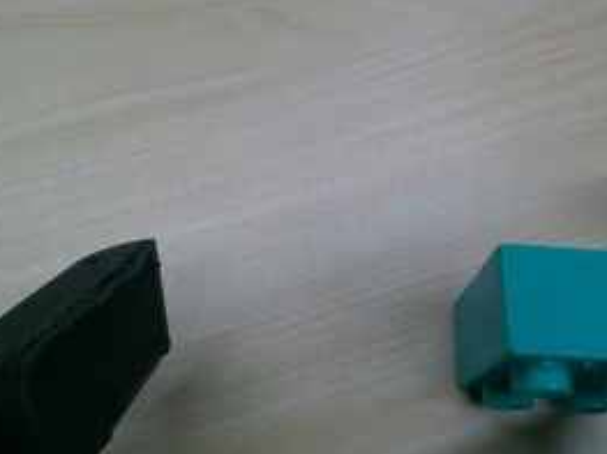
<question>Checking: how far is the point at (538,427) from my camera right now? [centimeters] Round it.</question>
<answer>10</answer>
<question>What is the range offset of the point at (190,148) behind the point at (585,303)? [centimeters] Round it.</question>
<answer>5</answer>
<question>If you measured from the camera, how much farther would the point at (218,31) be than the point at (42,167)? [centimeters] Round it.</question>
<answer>2</answer>
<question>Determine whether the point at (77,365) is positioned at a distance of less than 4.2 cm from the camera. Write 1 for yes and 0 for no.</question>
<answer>0</answer>
